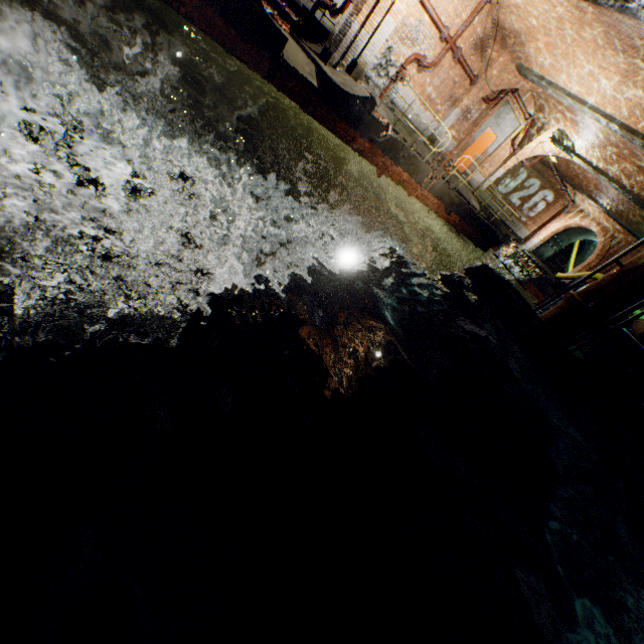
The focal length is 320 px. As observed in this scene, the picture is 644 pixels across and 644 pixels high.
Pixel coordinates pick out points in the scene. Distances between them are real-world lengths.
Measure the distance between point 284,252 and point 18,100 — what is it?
34.1 feet

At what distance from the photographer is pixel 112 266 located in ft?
23.2

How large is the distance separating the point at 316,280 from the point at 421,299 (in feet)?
1.87

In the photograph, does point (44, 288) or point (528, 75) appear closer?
point (44, 288)

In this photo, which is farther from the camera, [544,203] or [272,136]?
[544,203]

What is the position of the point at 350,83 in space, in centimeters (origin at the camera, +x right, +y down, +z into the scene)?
(95, -791, 1066)

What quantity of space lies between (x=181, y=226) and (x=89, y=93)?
3697 mm

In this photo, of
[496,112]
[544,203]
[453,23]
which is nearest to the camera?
[453,23]

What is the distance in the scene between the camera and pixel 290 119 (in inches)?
402

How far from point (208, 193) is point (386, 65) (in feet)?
26.6

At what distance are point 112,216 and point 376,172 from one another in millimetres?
9297

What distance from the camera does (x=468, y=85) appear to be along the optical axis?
13.3 metres

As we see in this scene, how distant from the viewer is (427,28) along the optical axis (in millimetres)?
11242

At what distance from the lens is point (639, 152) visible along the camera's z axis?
10.9 meters

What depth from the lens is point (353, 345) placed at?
1040mm

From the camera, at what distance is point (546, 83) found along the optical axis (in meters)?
11.2

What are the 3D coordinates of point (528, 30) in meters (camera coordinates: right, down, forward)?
(6.71, -9.46, 10.45)

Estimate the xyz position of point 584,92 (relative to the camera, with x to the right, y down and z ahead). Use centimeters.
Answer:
(822, -721, 1010)

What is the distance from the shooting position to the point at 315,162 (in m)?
11.5

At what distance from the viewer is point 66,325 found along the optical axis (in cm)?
574

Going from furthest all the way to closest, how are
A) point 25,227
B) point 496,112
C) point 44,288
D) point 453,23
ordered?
1. point 496,112
2. point 453,23
3. point 25,227
4. point 44,288

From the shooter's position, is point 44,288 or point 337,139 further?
point 337,139

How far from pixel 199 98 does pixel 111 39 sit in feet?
6.89
